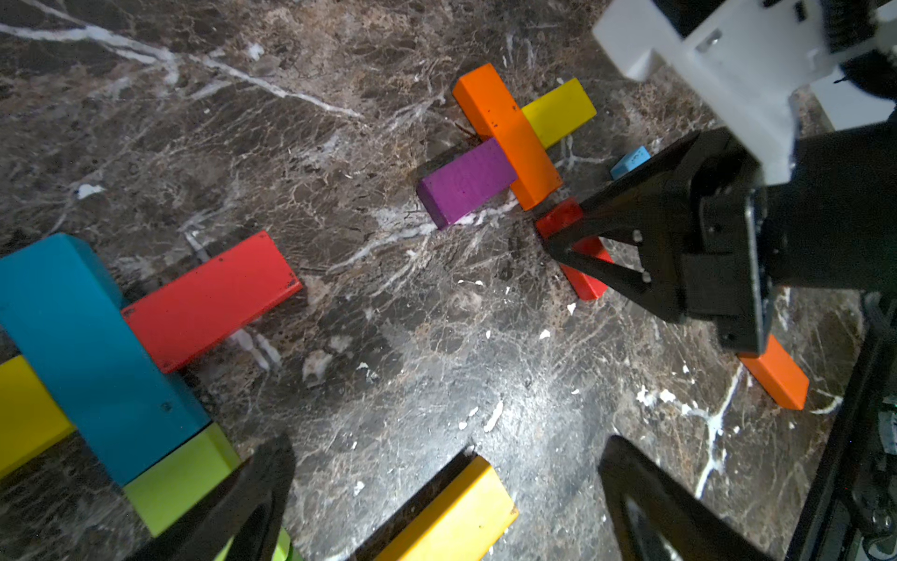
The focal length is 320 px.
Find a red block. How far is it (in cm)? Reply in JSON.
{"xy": [188, 316], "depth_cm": 13.0}
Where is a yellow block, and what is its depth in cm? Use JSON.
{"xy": [562, 110], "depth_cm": 22.0}
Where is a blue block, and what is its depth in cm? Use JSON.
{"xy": [135, 412], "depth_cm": 12.0}
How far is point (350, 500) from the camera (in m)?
0.152
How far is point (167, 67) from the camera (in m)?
0.156
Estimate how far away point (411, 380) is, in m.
0.171
